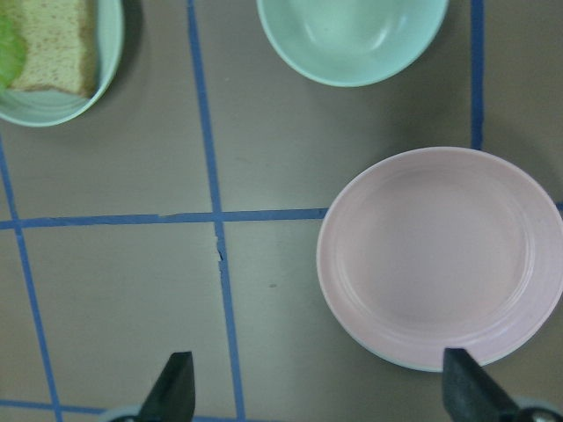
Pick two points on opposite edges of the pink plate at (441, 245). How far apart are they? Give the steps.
Actual size ≈ 20.3 cm
Edges: (439, 147), (439, 370)
Apparent size = 370 − 147 = 223 px
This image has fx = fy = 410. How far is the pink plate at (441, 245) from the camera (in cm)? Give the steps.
Depth = focal length × actual size ÷ apparent size = 410 × 20.3 ÷ 223 = 37.3 cm
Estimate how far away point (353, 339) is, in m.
0.416
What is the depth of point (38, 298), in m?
0.480
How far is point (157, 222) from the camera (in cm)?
42.8
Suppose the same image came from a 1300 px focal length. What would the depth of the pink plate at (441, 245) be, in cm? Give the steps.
Depth = focal length × actual size ÷ apparent size = 1300 × 20.3 ÷ 223 = 118.3 cm
